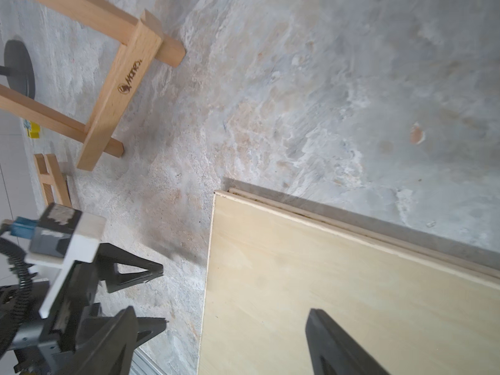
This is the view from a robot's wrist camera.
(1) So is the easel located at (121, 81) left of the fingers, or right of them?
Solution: Left.
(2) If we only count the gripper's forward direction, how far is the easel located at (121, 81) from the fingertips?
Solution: 0.158 metres.
